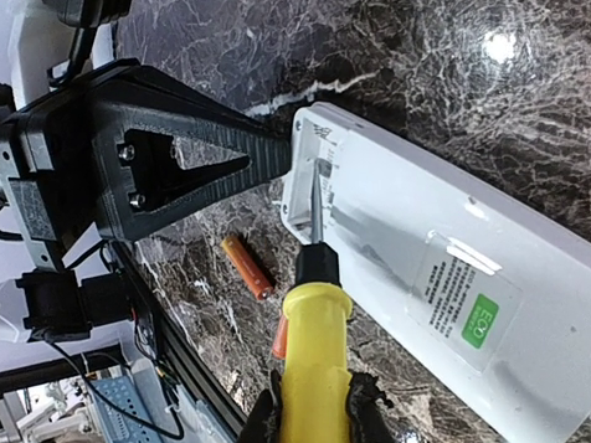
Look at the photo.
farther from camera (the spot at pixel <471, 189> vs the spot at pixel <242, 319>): the spot at pixel <242, 319>
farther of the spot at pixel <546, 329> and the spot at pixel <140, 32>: the spot at pixel <140, 32>
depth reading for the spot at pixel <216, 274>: 28.1 centimeters
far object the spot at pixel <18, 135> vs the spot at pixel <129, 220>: the spot at pixel <129, 220>
